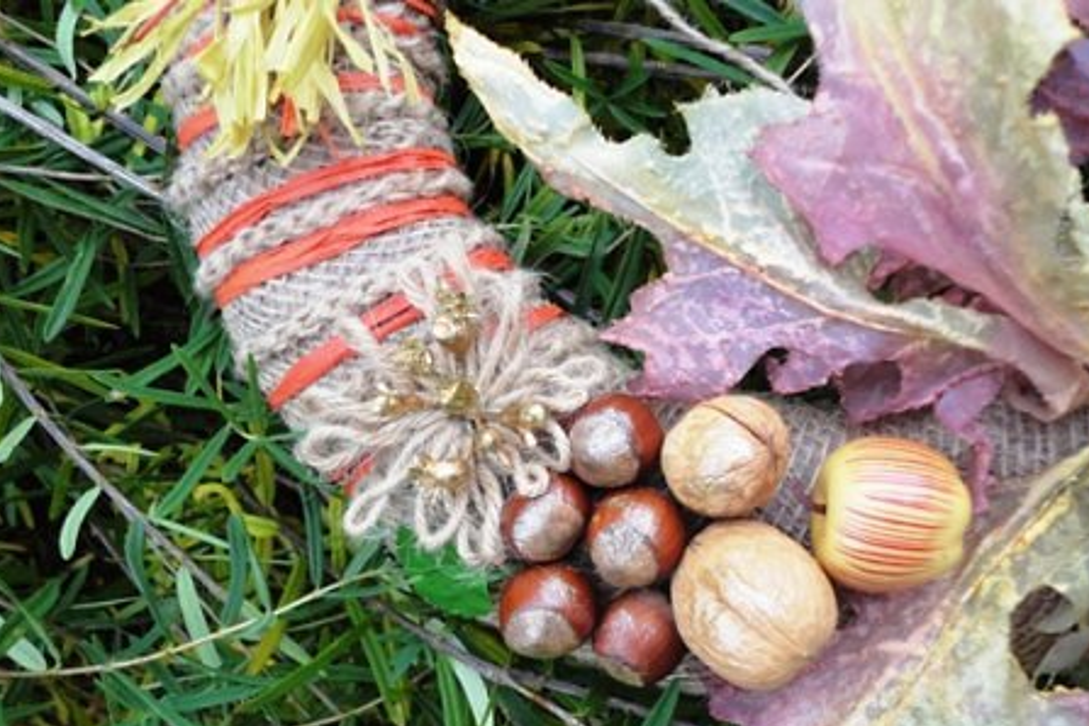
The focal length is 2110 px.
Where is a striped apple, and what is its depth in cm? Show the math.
Location: (888, 515)
Edge pixels: (812, 542), (965, 488)
Apparent size = sqrt((965 - 812)^2 + (542 - 488)^2) = 162 px
True size ≈ 3.4 cm
Distance = focal length * true size / apparent size = 2110 * 3.4 / 162 = 44.3 cm
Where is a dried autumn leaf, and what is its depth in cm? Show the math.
Location: (746, 257)
Edge pixels: (454, 52), (1068, 408)
Apparent size = sqrt((1068 - 454)^2 + (408 - 52)^2) = 710 px
True size ≈ 15.5 cm
Distance = focal length * true size / apparent size = 2110 * 15.5 / 710 = 46.1 cm
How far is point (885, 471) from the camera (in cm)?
44.1
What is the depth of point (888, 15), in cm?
43.9
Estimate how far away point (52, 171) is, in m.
0.536
